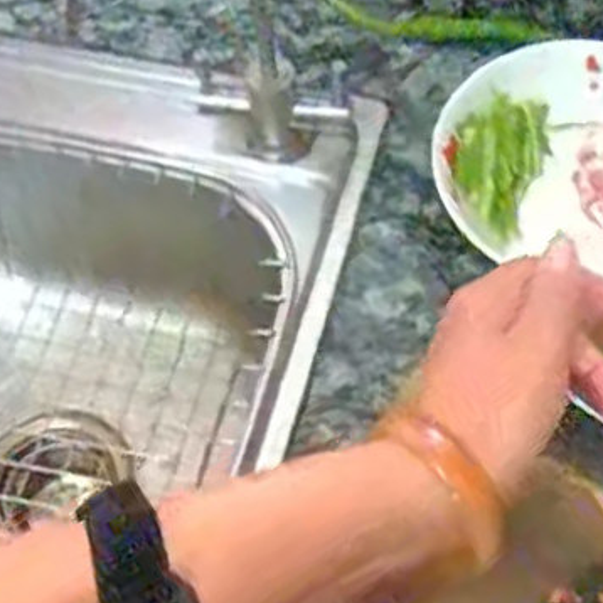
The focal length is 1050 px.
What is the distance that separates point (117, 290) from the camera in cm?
77.3

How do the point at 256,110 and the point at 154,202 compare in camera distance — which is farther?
the point at 154,202

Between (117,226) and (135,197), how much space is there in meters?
0.026

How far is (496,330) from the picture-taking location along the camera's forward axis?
0.376 metres

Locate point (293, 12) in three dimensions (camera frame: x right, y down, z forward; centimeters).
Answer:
(-0.5, -19.9, 72.1)

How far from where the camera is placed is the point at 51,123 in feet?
2.357

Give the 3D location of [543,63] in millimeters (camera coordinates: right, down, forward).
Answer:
(154, -152, 660)

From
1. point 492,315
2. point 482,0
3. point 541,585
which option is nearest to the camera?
point 492,315

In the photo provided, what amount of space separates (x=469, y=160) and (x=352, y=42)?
0.157 m

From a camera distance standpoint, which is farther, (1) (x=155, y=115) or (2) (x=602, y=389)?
(1) (x=155, y=115)

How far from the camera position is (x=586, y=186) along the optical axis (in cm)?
61.7

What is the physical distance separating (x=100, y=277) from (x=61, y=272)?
2.7 centimetres

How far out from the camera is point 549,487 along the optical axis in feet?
1.476

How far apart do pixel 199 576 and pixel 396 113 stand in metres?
0.411

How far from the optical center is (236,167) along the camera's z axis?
67.3 centimetres

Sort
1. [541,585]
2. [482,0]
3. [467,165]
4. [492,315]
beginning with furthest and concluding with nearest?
[482,0] > [467,165] > [541,585] > [492,315]

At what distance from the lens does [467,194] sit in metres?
0.605

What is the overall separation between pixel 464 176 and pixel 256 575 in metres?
0.334

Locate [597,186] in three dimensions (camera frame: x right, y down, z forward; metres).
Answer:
(0.175, -0.068, 0.613)

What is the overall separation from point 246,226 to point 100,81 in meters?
0.144

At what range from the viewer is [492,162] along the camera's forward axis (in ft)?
2.032

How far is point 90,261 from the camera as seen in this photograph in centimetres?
76.5
